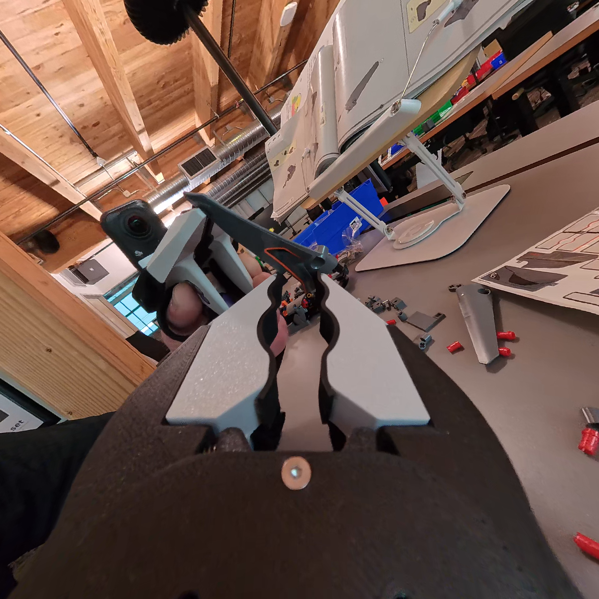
Depth-wise, of the long dark grey lego panel near <246, 226> and the grey wedge panel near <476, 321>, the nearer is the long dark grey lego panel.
The segment joining the sticker sheet near <551, 269> and the grey table near <524, 412> has a length of 117 millimetres.
The small lego assembly near <299, 309> has a depth from the camera of 440 millimetres.
Depth-wise, the surface at <168, 136> exceeds the instruction book near <393, 69> by 4196 millimetres.
The distance between the lens and the grey pin near <321, 256> is 132 millimetres.
A string stretched from the instruction book near <393, 69> to the grey wedge panel near <476, 321> would measure 301 millimetres.
The sticker sheet near <551, 269> has a depth from the camera of 187 millimetres.
